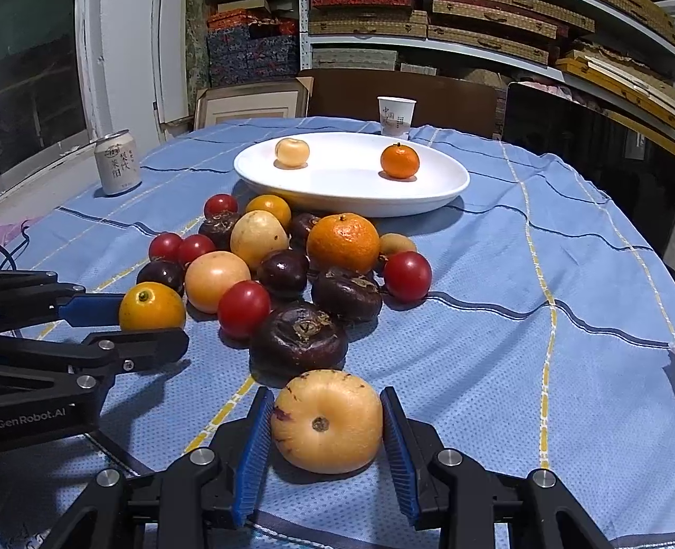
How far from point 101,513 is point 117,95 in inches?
65.59

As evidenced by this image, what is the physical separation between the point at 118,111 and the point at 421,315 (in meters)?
1.62

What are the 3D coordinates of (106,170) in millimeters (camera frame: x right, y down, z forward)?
(-325, -161, 363)

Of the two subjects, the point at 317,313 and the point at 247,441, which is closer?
the point at 247,441

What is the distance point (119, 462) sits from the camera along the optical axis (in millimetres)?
102

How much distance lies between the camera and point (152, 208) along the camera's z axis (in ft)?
1.08

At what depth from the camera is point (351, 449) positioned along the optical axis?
0.306 feet

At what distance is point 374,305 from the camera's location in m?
0.17

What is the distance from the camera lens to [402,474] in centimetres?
7.2

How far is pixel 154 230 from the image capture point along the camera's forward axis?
0.28 m

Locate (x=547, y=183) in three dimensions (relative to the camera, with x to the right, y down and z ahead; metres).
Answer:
(0.319, -0.149, 0.411)

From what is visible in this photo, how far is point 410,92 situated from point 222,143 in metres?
1.02

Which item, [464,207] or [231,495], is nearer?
[231,495]

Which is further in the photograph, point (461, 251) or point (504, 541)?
point (461, 251)

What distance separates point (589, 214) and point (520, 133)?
988mm

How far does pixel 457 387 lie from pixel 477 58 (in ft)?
4.97

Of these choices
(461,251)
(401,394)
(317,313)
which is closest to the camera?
(401,394)

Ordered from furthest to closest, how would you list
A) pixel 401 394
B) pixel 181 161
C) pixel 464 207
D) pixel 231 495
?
1. pixel 181 161
2. pixel 464 207
3. pixel 401 394
4. pixel 231 495

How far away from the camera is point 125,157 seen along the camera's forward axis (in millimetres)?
370

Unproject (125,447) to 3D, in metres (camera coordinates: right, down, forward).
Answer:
(-0.097, 0.076, 0.109)

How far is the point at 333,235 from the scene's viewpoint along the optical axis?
19.9 cm

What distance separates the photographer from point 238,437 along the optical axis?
0.08m

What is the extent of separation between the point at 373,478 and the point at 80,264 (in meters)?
0.30
